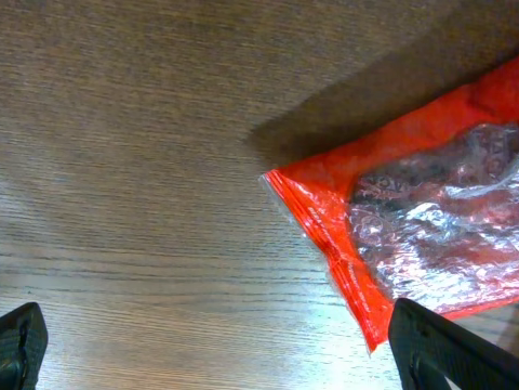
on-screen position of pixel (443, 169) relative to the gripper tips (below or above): Above.
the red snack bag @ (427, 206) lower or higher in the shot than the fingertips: Higher.
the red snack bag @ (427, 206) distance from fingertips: 98mm.
